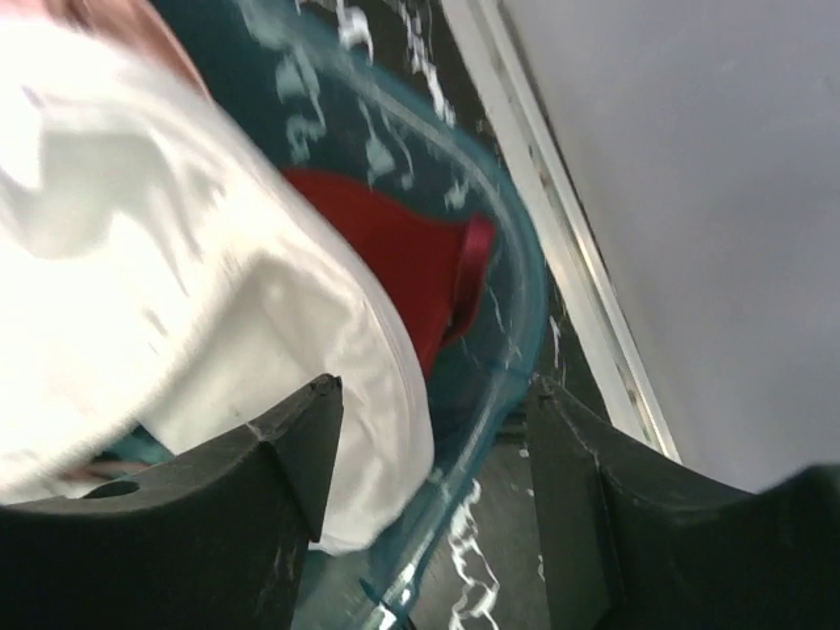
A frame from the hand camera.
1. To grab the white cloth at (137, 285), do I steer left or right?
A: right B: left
B
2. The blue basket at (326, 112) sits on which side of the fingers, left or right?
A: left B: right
A
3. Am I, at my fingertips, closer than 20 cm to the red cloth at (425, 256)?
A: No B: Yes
B
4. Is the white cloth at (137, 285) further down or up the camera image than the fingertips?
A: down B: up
B
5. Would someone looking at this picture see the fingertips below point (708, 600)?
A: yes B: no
B
